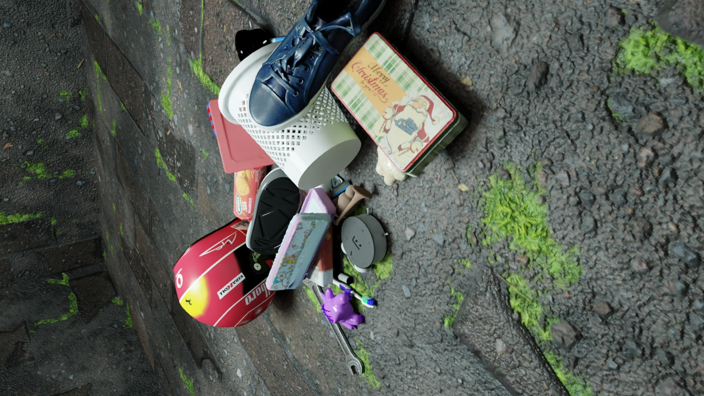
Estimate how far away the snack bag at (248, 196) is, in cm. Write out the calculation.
Edge pixels: (265, 166), (248, 221)
Actual span ≈ 13.8 cm
Span in the image = √((265 - 248)² + (221 - 166)²) = 58 px
Focal length ≈ 500 px
Distance from the camera = focal length · actual span / span in the image = 500 · 13.8 / 58 = 119.0 cm
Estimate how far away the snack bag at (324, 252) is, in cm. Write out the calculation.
Edge pixels: (315, 187), (324, 287)
Actual span ≈ 20.1 cm
Span in the image = √((324 - 315)² + (287 - 187)²) = 100 px
Distance from the camera = focal length · actual span / span in the image = 500 · 20.1 / 100 = 100.5 cm
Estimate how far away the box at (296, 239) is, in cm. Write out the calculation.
Edge pixels: (323, 190), (275, 290)
Actual span ≈ 21.2 cm
Span in the image = √((323 - 275)² + (290 - 190)²) = 111 px
Distance from the camera = focal length · actual span / span in the image = 500 · 21.2 / 111 = 95.5 cm
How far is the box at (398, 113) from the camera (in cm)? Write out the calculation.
Edge pixels: (349, 60), (440, 151)
Actual span ≈ 18.6 cm
Span in the image = √((440 - 349)² + (151 - 60)²) = 129 px
Distance from the camera = focal length · actual span / span in the image = 500 · 18.6 / 129 = 72.1 cm
